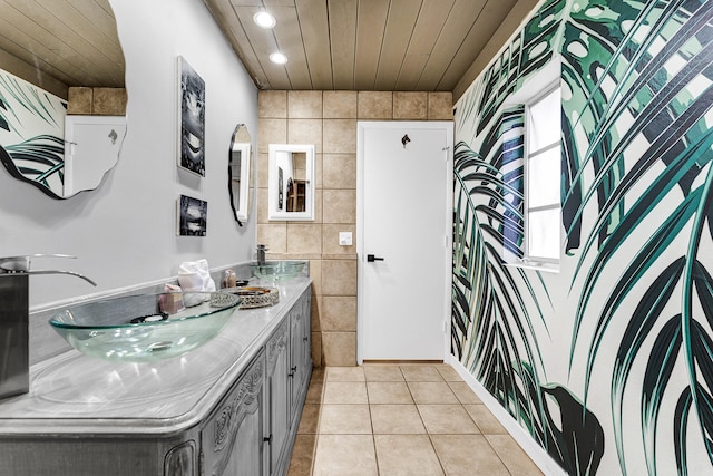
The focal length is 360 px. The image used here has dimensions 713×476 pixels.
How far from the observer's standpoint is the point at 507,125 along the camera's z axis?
7.40ft

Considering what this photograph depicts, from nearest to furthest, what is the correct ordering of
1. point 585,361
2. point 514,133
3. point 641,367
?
point 641,367
point 585,361
point 514,133

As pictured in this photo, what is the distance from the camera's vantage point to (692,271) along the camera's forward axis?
1.01 m

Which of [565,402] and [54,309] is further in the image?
[565,402]

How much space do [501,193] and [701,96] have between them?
1303 millimetres

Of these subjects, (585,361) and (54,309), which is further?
(585,361)

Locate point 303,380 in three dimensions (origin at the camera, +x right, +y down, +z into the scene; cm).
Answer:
(-37, 99, 246)

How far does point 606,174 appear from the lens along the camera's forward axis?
1.34m

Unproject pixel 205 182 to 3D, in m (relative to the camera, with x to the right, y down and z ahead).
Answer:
(-0.87, -0.32, 2.05)

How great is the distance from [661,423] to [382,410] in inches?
63.6

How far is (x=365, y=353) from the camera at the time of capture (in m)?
3.27

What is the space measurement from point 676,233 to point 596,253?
0.34m

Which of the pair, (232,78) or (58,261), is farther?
(232,78)

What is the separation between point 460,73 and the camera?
9.50 feet

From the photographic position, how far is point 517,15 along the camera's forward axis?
2.03m

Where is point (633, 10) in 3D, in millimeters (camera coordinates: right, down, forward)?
(961, -789, 1232)

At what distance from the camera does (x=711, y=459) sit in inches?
37.7

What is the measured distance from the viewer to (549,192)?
6.66 feet

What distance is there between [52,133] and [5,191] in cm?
20

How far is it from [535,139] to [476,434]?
182 centimetres

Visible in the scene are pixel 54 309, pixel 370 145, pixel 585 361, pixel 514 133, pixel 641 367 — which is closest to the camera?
pixel 54 309

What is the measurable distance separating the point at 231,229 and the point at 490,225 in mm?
1812

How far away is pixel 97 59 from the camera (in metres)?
1.15
